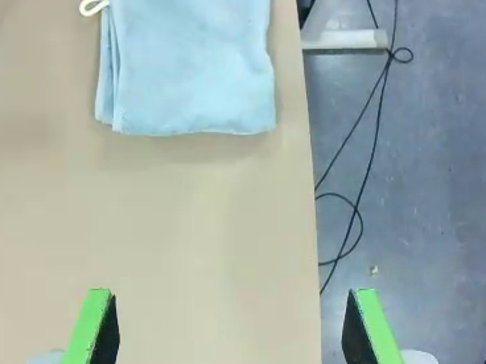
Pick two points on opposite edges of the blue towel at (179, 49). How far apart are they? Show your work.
Actual size ~ 16.6 cm
Edges: (102, 53), (266, 46)
Size in pixels = sqrt((266 - 102)**2 + (53 - 46)**2) = 164 px
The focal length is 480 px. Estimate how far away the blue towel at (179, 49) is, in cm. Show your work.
Distance from the camera = focal length * actual size / size in pixels = 480 * 16.6 / 164 = 48.6 cm
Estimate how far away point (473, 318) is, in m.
1.337
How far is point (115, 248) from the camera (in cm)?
45.4
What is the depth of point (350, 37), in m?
1.388
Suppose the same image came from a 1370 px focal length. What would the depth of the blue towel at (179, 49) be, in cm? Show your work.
Distance from the camera = focal length * actual size / size in pixels = 1370 * 16.6 / 164 = 138.7 cm
